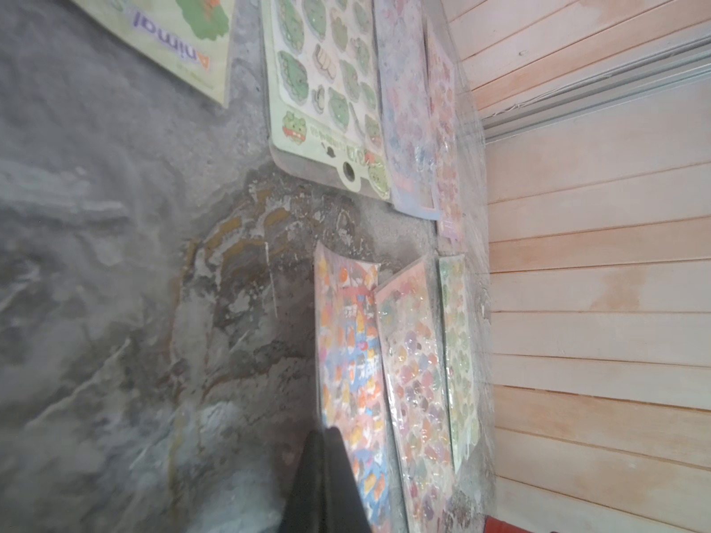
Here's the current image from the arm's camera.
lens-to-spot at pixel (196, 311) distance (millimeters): 83
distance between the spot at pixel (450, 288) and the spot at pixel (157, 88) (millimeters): 272
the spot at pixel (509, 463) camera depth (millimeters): 524
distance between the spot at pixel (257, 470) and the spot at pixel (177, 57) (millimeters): 124
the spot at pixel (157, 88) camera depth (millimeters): 77
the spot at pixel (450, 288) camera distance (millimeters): 299
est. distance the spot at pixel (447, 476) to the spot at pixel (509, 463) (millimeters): 350
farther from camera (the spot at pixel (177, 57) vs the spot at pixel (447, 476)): spot at pixel (447, 476)
